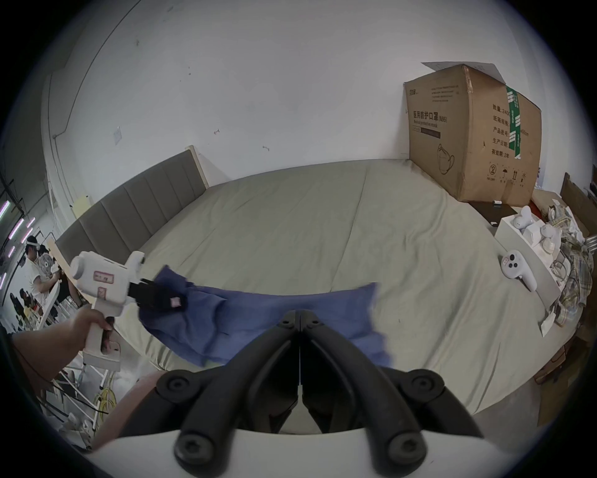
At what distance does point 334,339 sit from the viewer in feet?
0.238

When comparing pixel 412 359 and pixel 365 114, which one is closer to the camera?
pixel 412 359

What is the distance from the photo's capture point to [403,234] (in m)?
0.394

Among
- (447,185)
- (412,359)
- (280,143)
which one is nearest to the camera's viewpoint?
(412,359)

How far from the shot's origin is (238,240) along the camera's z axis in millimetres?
525

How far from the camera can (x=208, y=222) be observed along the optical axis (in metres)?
0.694

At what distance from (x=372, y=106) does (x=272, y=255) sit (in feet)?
3.334

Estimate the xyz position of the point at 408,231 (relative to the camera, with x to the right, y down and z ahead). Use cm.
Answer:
(28.4, -2.1, 39.8)

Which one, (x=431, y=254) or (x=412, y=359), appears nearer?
(x=412, y=359)

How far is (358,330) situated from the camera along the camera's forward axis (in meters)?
0.248

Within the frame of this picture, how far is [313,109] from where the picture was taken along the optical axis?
86.3 cm

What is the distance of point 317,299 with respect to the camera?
302 millimetres

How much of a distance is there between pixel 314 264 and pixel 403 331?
0.740 feet

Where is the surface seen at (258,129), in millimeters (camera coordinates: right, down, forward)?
(-262, -716, 990)

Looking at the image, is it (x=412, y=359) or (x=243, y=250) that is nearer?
(x=412, y=359)

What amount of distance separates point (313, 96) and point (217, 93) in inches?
25.63

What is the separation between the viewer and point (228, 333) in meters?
0.264

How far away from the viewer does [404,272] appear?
0.308m

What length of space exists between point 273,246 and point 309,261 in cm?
11.8

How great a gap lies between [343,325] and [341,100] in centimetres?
110.3

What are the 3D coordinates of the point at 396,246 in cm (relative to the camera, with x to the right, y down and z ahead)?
(22.8, 1.6, 36.8)

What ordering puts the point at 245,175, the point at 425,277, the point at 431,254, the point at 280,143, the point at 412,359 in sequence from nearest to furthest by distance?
the point at 412,359, the point at 425,277, the point at 431,254, the point at 280,143, the point at 245,175

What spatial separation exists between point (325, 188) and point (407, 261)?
1.529 ft
